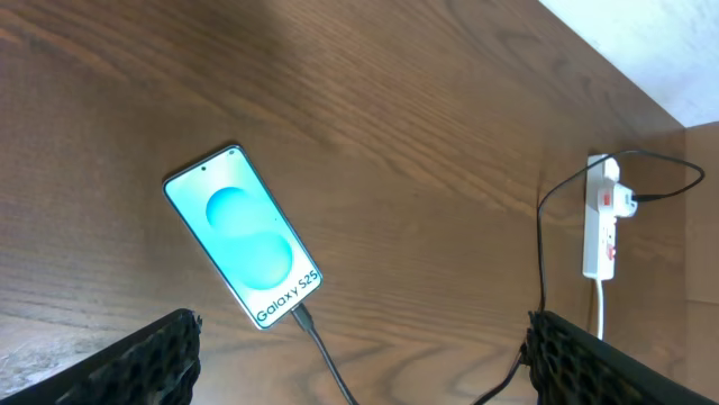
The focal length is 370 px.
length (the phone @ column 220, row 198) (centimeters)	14.5
